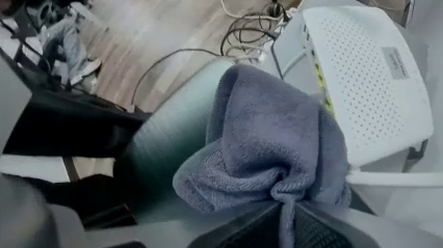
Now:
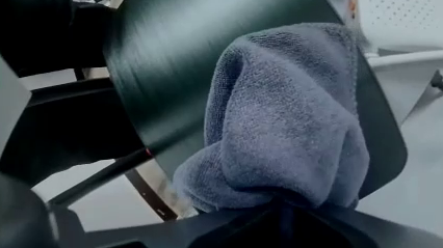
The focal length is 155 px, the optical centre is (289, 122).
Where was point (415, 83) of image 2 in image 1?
[393, 172]
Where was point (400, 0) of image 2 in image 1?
[371, 122]
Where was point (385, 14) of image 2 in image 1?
[361, 140]
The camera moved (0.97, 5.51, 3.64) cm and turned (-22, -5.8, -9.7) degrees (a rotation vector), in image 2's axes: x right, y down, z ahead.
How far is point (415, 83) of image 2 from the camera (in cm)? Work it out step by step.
Same point in image 1: (393, 172)
Lens distortion: too large to triangulate
Estimated depth ≈ 12.3 cm
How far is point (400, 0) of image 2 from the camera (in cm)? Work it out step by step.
Same point in image 1: (371, 122)
Lens distortion: too large to triangulate
Estimated depth ≈ 8.3 cm
